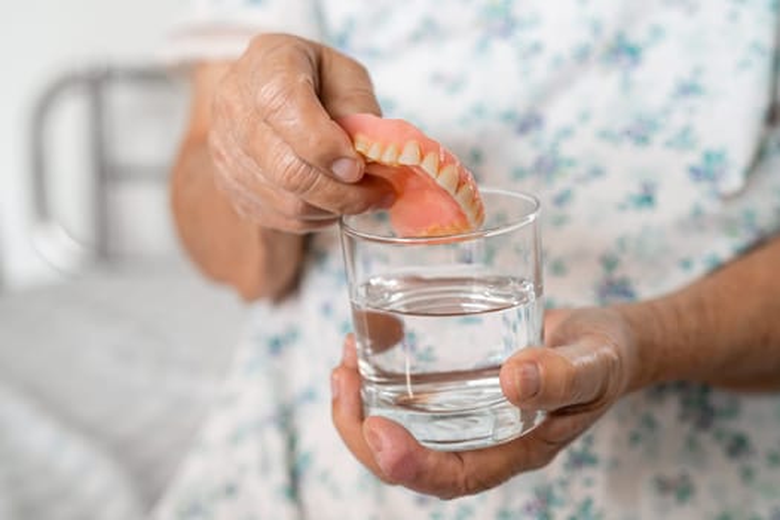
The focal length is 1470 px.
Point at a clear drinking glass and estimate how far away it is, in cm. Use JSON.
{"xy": [446, 320], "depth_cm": 55.0}
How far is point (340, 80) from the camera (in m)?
0.56
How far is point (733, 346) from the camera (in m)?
0.70
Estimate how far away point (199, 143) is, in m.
0.73
